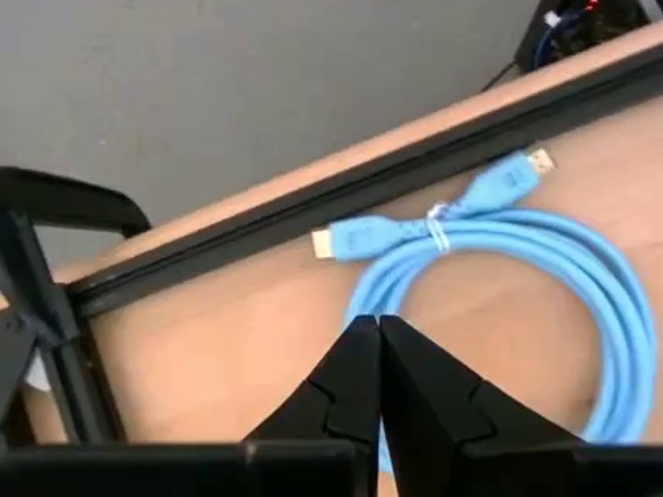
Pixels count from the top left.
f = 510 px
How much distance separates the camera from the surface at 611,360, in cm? 22.8 cm
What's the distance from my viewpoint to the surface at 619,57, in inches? 8.7 in
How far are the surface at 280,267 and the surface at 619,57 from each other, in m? 0.182 m
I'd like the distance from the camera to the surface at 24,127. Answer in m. 1.203 m
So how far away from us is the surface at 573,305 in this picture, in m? 0.236 m
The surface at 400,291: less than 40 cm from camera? Yes
